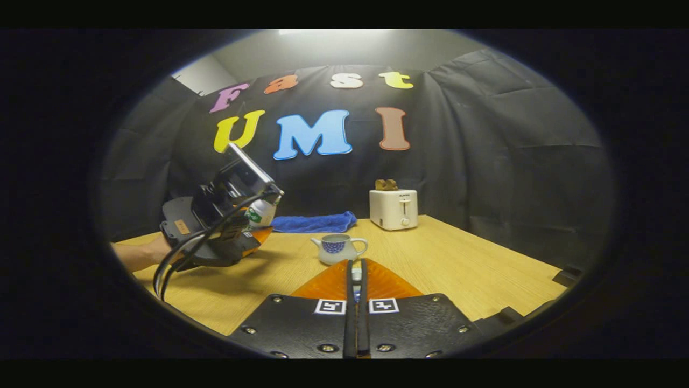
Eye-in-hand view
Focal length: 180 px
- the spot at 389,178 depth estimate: 76.0 centimetres
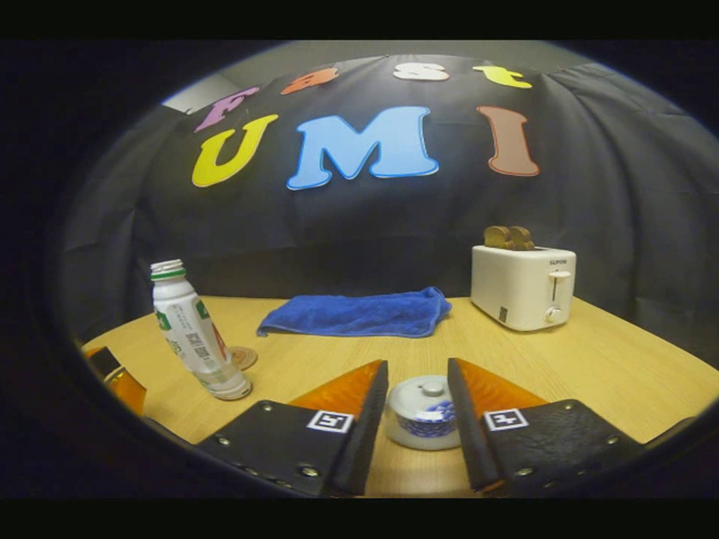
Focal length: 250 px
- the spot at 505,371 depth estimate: 22.3 centimetres
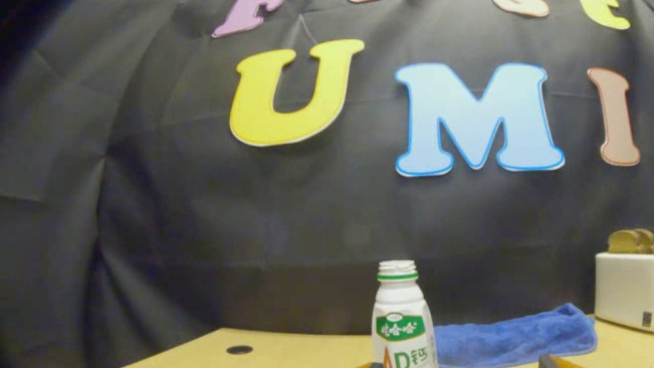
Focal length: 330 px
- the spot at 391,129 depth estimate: 69.6 centimetres
